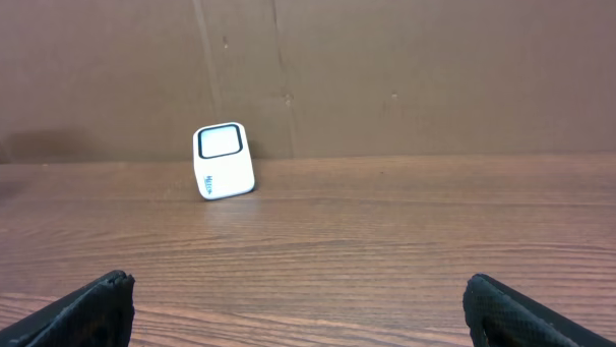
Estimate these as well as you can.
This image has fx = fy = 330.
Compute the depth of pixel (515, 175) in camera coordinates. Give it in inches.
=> 19.9 inches.
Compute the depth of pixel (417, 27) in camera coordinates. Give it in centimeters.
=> 51.9 centimeters.
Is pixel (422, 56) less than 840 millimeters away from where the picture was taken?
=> Yes.
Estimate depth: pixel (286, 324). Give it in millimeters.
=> 307 millimeters.
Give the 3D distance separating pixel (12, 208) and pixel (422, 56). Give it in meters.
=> 0.765 meters.
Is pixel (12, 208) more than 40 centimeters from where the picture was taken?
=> Yes.
